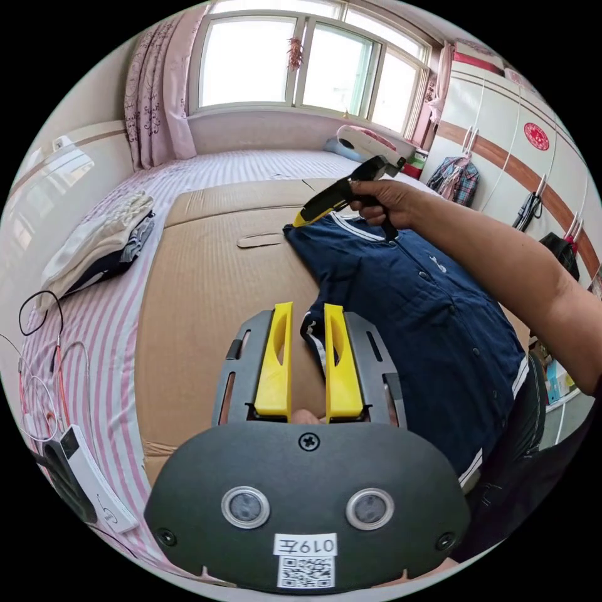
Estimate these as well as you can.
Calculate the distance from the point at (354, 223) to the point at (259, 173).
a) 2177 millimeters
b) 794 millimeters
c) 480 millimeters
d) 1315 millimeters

b) 794 millimeters

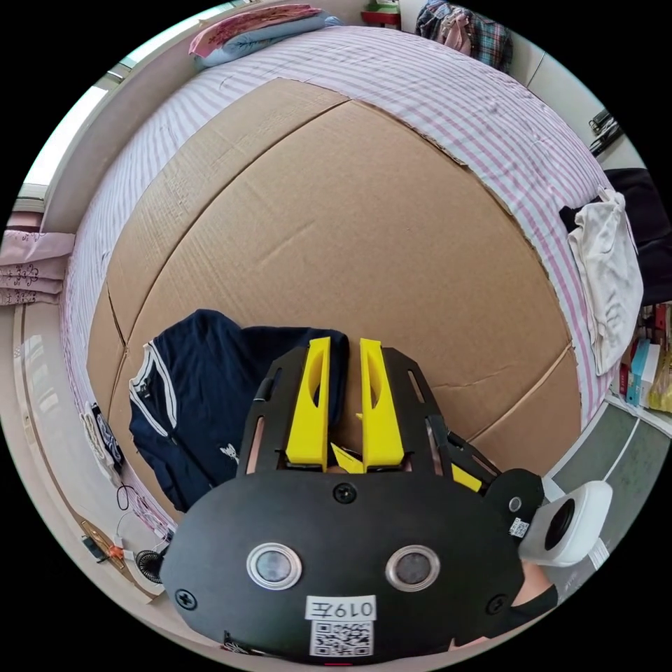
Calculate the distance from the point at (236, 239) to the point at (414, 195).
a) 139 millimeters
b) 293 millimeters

b) 293 millimeters

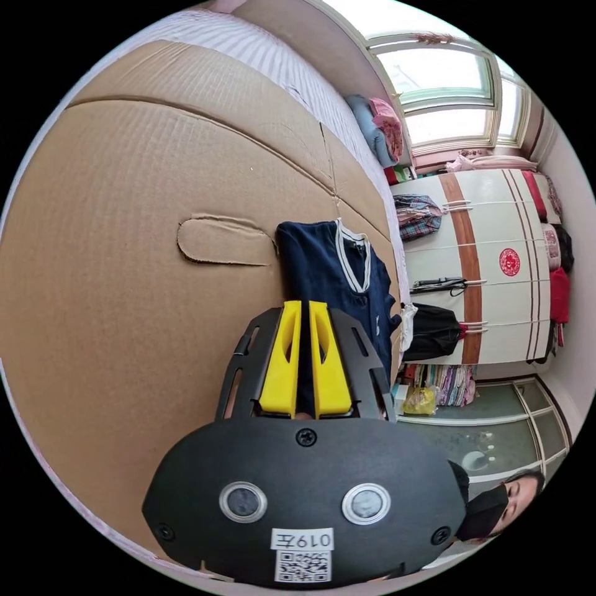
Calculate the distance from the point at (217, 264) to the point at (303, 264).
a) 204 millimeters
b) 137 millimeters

b) 137 millimeters

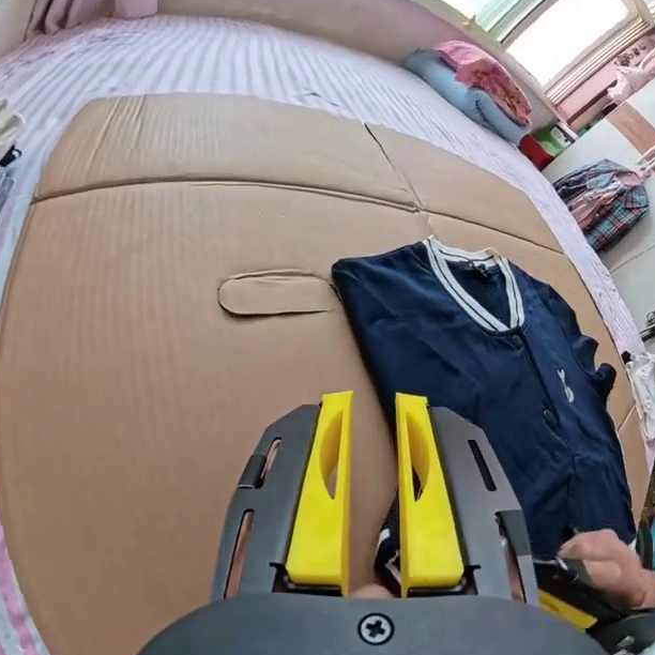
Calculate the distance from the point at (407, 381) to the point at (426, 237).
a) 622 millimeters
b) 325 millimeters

b) 325 millimeters

